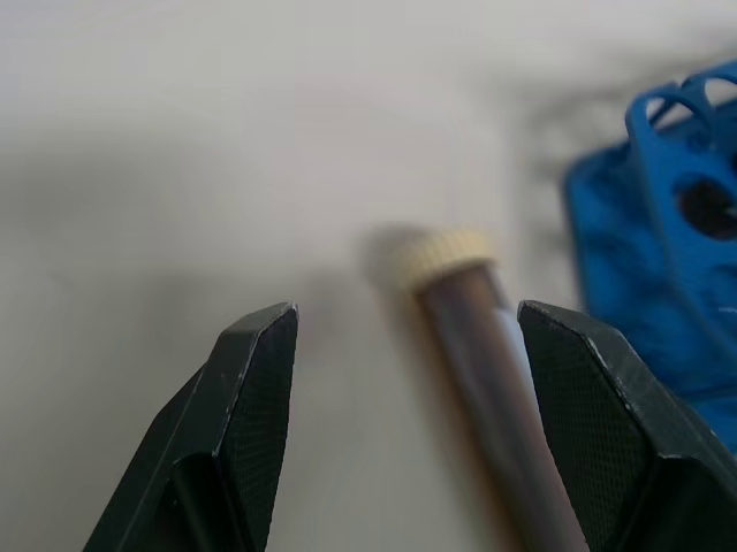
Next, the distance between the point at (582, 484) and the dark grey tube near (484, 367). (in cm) Somewhere around 6.0 cm.
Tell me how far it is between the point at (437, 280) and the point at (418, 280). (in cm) Roughly 0.6 cm in a straight line.
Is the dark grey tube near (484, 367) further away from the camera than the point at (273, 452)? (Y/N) Y
